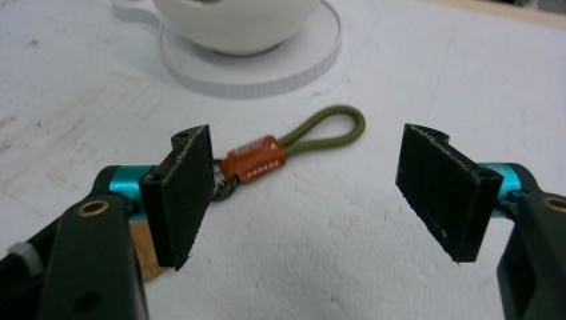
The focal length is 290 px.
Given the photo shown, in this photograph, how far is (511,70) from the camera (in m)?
0.241

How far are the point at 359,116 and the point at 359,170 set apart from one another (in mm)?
42

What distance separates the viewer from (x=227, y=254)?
0.156 meters

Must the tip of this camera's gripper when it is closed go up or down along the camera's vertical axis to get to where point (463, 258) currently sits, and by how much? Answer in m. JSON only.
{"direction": "down", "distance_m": 0.021}

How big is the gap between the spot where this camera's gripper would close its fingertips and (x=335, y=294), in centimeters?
6.9

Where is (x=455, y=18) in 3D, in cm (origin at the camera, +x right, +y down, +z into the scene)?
(17.6, -14.4, 29.2)

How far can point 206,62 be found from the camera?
0.237 metres

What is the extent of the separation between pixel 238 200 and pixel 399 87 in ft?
0.514

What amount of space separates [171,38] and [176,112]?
85 millimetres

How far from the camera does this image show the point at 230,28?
197mm

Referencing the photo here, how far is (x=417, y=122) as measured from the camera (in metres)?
0.209

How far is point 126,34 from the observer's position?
0.293 meters

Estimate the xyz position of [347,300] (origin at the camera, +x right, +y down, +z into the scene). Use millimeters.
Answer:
(32, 69, 141)

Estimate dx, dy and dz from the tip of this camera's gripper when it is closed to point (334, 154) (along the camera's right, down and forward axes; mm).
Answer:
(26, -10, 82)

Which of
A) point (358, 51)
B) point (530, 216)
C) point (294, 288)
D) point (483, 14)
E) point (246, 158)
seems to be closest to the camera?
point (530, 216)

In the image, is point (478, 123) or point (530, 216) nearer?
point (530, 216)

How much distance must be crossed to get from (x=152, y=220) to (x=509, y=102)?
0.846 ft

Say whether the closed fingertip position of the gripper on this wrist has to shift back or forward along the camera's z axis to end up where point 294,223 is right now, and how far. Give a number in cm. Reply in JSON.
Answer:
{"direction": "forward", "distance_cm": 5.3}

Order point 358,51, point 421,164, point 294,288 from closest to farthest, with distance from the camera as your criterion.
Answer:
point 421,164 → point 294,288 → point 358,51

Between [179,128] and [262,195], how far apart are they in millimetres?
84

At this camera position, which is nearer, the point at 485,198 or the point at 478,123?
the point at 485,198

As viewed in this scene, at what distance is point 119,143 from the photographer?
205 mm

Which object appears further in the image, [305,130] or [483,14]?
[483,14]

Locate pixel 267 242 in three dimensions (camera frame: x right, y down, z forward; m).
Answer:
(-0.008, 0.045, 0.159)

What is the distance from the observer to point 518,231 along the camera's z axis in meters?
0.070

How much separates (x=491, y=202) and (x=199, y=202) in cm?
8.4

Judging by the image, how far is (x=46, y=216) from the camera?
0.172 m
